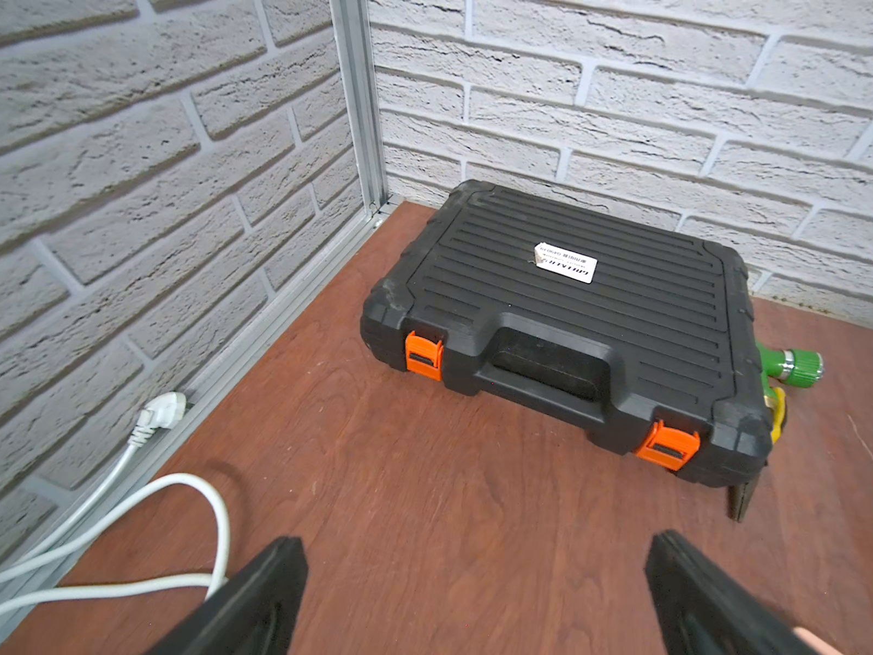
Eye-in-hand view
- To drag the black toolcase away from the centre of the photo, which way should it be pulled, right or left?
- right
- Would nudging the camera rightward bring the black toolcase closer to the middle of the view?
- yes
